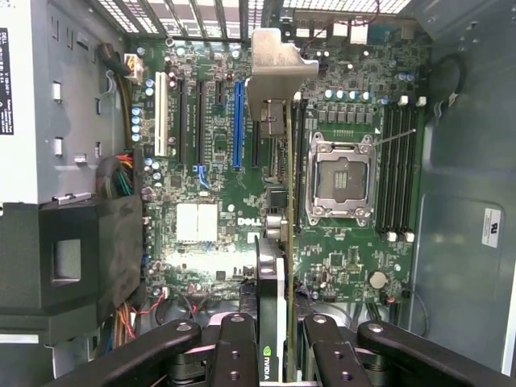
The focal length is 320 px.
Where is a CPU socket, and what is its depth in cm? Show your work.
Location: (341, 167)
Edge pixels: (338, 217), (342, 142)
Apparent size = √((342 − 338)² + (217 − 142)²) = 75 px
Actual size ≈ 8.3 cm
Depth = focal length × actual size ÷ apparent size = 320 × 8.3 ÷ 75 = 35.4 cm
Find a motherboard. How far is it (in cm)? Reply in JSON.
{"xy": [212, 168], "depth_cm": 34.8}
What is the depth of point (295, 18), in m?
0.313
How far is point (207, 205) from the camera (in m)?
0.350
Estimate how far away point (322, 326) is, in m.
0.102
